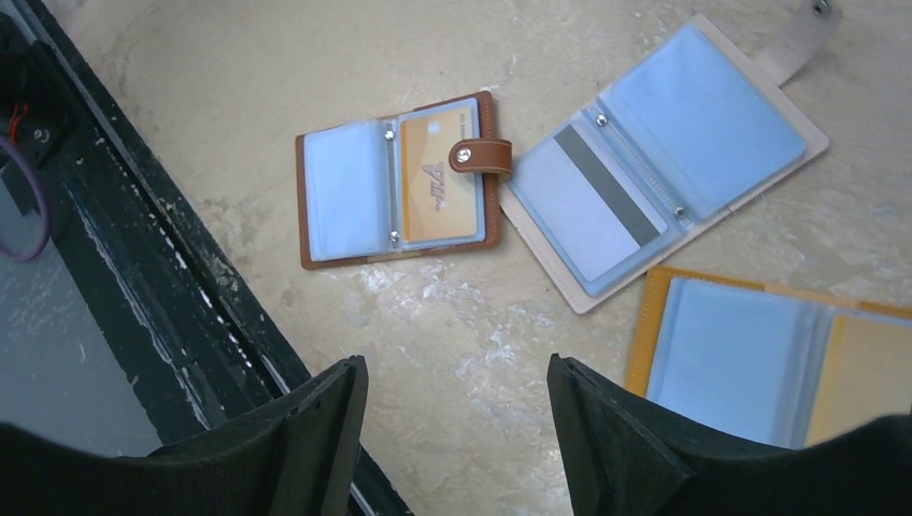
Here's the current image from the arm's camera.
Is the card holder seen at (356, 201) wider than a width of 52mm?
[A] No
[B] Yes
[B]
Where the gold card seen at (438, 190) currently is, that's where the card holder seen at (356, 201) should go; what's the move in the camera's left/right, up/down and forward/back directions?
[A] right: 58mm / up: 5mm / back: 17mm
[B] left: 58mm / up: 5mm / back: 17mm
[A]
